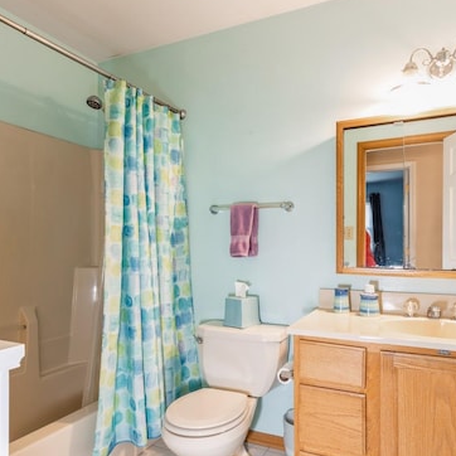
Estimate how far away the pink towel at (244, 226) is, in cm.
207.9
